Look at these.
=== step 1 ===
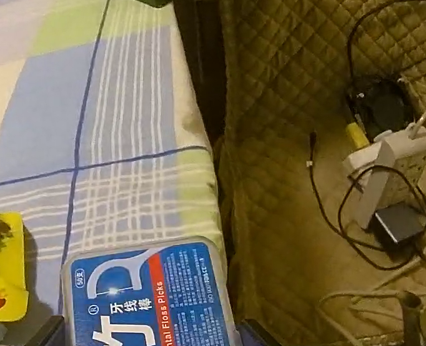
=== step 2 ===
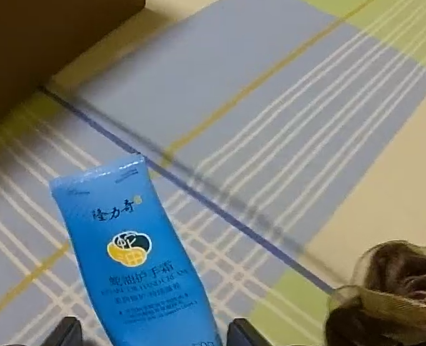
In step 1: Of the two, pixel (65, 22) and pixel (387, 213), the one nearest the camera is pixel (65, 22).
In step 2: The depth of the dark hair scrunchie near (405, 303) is 130mm.
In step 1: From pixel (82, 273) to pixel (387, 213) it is 545mm.
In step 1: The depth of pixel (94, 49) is 433mm.
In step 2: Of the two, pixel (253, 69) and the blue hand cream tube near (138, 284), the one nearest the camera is the blue hand cream tube near (138, 284).
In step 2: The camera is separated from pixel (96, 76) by 249mm.
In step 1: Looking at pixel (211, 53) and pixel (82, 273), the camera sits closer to pixel (82, 273).
